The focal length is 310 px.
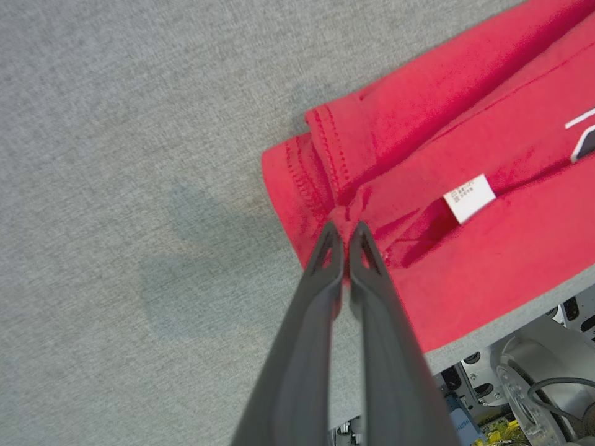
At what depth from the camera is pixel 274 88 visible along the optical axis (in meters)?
0.13

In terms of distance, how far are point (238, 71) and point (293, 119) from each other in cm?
2.9

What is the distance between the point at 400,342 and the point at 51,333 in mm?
174

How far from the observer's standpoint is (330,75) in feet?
0.42

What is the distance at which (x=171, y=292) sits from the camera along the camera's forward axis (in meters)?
0.15

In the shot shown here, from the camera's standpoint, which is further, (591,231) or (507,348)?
(507,348)

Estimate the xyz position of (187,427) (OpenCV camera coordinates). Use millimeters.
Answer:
(-64, 120, 186)

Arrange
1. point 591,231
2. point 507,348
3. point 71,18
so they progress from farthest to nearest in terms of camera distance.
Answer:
1. point 507,348
2. point 591,231
3. point 71,18

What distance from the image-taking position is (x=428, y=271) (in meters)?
0.15

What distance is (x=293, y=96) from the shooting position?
5.09 inches

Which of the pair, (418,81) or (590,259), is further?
(590,259)

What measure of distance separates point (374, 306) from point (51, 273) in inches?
5.98

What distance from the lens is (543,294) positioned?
0.17 metres

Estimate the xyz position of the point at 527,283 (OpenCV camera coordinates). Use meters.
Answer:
(0.135, 0.036, 0.161)

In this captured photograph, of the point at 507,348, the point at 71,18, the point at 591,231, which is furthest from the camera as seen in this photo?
the point at 507,348

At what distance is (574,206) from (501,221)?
0.05m

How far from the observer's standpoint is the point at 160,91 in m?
0.13

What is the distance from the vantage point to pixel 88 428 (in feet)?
0.59

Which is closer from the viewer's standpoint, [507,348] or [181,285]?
[181,285]

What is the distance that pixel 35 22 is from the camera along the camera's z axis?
0.12 metres

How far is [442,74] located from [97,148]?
152 mm

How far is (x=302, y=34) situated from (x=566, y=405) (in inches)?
20.15

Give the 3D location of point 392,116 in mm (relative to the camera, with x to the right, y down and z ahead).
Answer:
(42, -47, 127)
